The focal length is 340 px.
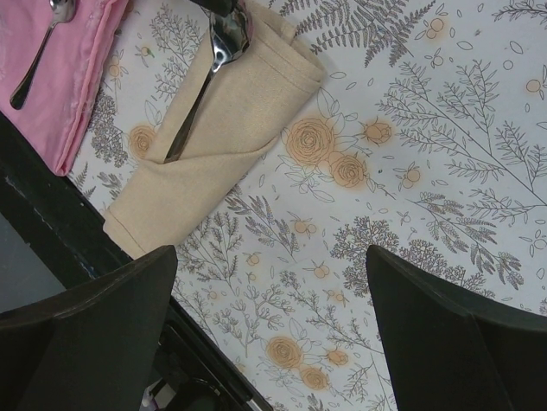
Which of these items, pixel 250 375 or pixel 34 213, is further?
pixel 34 213

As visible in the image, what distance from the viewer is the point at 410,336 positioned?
10.1 centimetres

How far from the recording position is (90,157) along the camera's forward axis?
1.223 feet

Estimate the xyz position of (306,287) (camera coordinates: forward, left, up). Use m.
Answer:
(0.328, -0.032, -0.079)

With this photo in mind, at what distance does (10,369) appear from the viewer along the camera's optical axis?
2.23 inches

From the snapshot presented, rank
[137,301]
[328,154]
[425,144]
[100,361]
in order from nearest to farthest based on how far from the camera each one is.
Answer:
[100,361], [137,301], [425,144], [328,154]

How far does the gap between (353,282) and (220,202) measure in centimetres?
14.8

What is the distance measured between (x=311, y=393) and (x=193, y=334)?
14.7 cm

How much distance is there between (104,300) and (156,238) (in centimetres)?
26.4

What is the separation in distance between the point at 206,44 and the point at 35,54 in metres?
0.210

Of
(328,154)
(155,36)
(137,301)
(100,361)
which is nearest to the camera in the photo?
(100,361)

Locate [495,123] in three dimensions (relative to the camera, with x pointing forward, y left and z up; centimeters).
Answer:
(24.6, -16.2, 6.0)

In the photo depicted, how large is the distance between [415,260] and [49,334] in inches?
10.95

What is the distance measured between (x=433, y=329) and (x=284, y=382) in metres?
0.323

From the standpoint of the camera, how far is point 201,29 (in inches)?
11.72

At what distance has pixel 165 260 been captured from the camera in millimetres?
133

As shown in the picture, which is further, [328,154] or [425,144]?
[328,154]

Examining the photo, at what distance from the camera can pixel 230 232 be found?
340mm

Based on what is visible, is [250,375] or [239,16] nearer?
[239,16]

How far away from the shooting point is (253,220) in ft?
1.076

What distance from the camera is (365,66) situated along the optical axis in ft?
0.865

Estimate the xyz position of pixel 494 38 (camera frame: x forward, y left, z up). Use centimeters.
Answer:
(23.3, -15.3, 11.5)

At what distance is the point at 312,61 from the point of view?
27.4 cm
